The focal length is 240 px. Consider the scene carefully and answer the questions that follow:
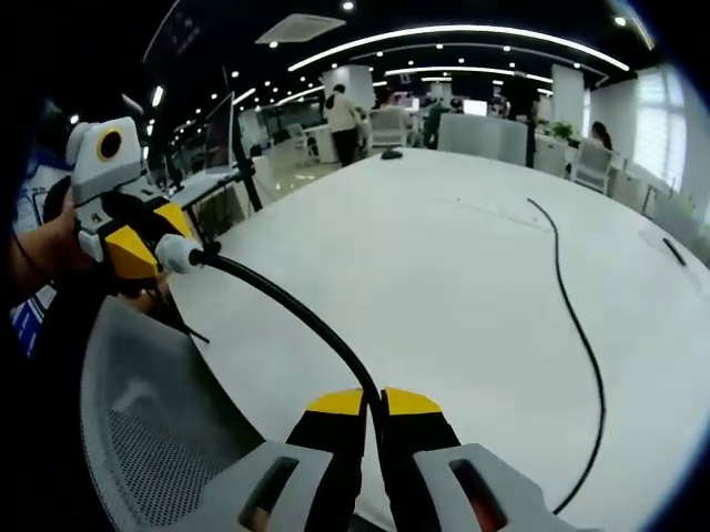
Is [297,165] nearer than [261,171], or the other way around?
[261,171]

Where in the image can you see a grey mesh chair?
(143,444)

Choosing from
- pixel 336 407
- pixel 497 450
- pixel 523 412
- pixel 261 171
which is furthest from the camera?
pixel 261 171

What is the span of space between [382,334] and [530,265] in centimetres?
27.9

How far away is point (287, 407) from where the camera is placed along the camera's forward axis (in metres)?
0.214

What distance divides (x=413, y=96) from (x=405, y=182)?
341.4cm

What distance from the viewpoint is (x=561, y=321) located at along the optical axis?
235mm

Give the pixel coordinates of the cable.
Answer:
[300,315]

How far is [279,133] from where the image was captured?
15.096ft

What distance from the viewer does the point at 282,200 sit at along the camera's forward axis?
2.268 ft

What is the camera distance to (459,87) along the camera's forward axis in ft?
7.909

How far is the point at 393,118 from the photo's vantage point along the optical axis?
2.506m

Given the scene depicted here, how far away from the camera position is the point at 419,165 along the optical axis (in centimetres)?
80.6

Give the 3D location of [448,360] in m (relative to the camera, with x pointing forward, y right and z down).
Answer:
(0.235, 0.091, 0.093)

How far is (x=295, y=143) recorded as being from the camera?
13.936 ft

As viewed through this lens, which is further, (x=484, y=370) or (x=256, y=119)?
(x=256, y=119)

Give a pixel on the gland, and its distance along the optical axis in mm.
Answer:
(175, 254), 91 mm

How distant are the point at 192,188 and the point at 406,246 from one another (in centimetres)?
72.7

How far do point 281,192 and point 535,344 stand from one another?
3.633 meters

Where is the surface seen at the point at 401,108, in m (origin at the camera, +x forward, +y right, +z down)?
(2.501, 0.463, -2.214)
